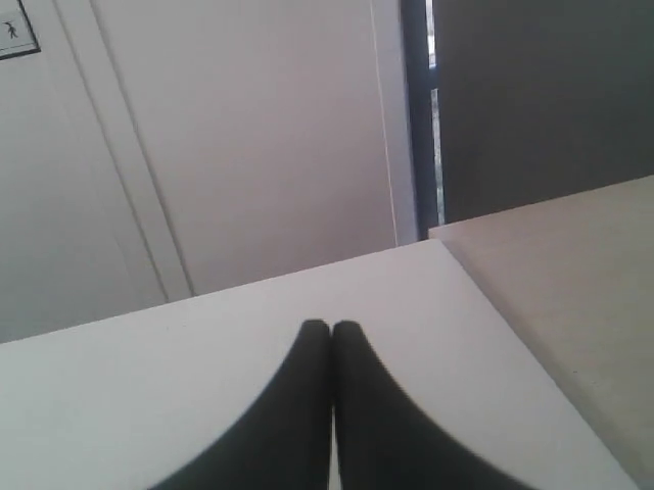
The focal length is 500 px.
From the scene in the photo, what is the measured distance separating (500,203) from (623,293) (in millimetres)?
379

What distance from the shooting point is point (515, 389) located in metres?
0.542

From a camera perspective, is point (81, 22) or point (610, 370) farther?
point (81, 22)

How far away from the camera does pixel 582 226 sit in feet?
2.653

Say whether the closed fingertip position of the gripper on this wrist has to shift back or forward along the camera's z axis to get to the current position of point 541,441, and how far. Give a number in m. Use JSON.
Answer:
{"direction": "forward", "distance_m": 0.363}

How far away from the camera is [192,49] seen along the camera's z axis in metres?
0.857

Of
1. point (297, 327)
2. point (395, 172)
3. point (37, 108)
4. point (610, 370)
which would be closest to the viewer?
point (610, 370)

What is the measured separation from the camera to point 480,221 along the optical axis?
2.869ft

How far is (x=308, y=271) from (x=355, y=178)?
11.10 inches

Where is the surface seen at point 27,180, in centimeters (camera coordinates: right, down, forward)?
(-53.2, -7.4, 90.5)

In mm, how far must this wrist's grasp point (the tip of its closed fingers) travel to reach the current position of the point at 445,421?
453

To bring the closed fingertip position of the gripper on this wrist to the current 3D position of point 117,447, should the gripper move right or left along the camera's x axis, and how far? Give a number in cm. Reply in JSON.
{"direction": "left", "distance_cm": 23.3}

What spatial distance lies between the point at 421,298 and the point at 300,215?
396mm

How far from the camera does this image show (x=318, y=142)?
97.2cm

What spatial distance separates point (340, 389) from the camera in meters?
0.085

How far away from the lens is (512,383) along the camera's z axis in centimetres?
55.0

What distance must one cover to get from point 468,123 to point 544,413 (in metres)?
0.580

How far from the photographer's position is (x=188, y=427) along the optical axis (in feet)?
1.876

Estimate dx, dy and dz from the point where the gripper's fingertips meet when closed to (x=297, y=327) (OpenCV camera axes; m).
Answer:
(-0.040, 0.112, 0.575)

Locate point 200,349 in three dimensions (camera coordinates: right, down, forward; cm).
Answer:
(-17.0, 17.4, 68.8)

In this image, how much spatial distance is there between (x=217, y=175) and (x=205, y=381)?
0.442 meters

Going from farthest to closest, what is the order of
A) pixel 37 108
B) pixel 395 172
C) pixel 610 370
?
1. pixel 395 172
2. pixel 37 108
3. pixel 610 370

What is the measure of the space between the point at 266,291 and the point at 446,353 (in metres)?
0.301

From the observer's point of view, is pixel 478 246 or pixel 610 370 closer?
pixel 610 370

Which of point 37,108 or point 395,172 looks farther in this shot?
point 395,172

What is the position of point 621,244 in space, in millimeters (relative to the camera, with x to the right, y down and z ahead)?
(434, 34, 747)

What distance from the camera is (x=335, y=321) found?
0.105 metres
